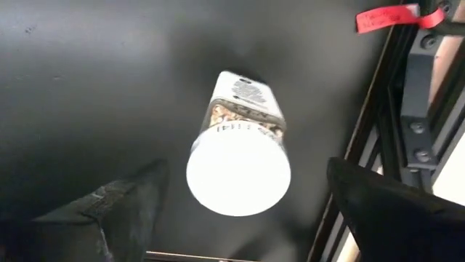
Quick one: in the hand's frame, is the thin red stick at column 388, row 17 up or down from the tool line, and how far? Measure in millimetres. Up: 71 millimetres
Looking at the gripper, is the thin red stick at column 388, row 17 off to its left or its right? Right
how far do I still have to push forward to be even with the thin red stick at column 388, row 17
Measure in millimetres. About 83 millimetres
